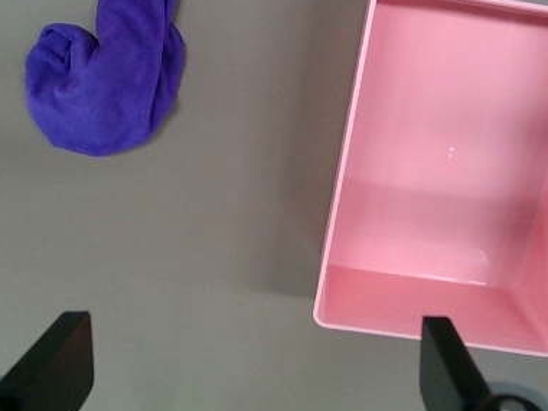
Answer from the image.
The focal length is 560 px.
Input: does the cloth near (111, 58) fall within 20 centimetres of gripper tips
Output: Nope
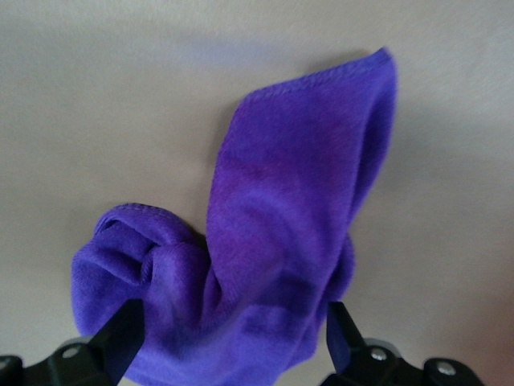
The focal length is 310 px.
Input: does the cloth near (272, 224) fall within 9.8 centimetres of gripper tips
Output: Yep
